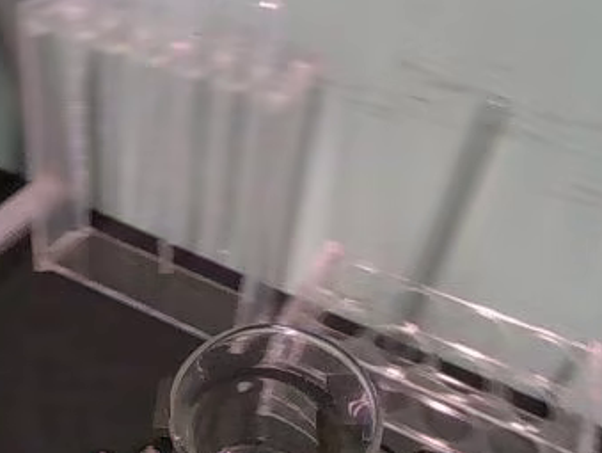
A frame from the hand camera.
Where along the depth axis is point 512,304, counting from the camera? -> 416 mm
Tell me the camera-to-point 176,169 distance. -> 459 mm
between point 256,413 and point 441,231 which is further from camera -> point 441,231
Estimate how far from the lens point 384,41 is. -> 362 mm
